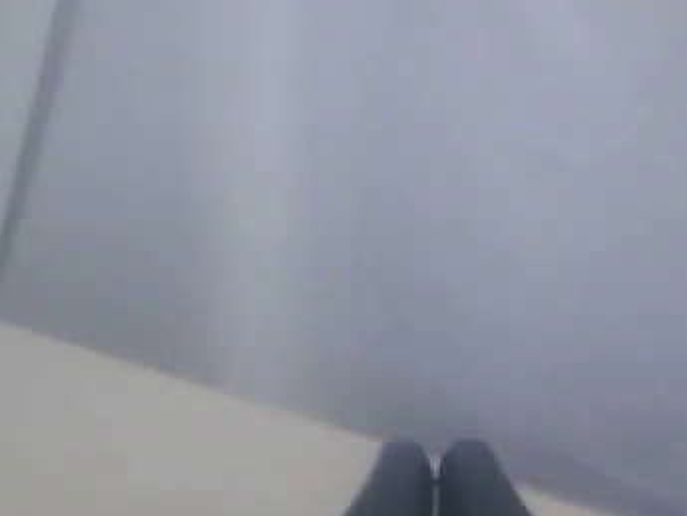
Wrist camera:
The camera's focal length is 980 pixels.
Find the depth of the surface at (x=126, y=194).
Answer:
91.2 centimetres
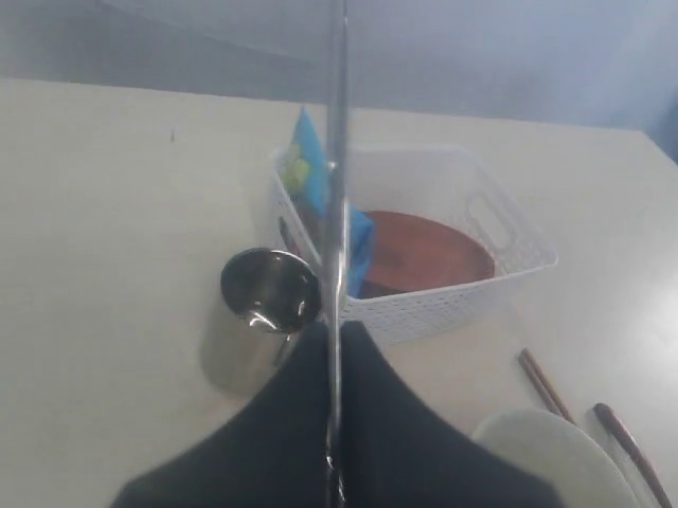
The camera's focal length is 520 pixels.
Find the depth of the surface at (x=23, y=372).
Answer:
33.3 centimetres
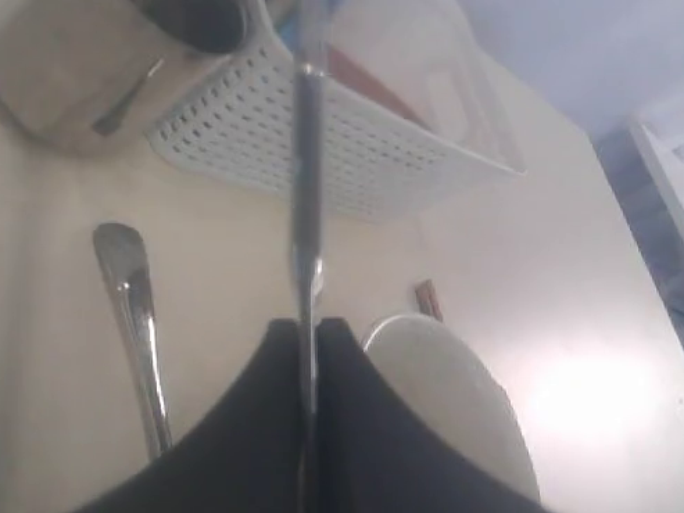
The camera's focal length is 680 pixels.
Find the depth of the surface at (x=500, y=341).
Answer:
50.8 centimetres
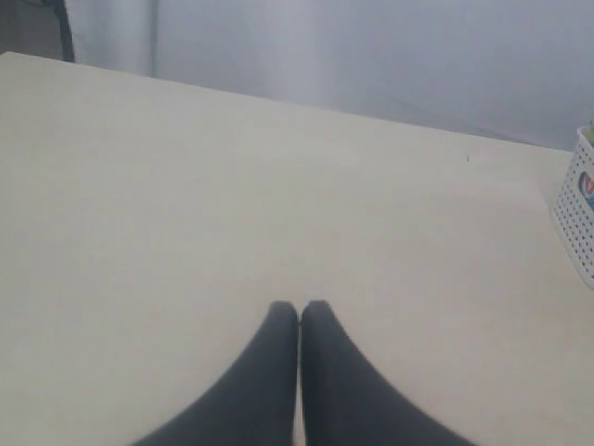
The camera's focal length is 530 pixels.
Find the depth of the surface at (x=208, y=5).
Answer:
84.0 centimetres
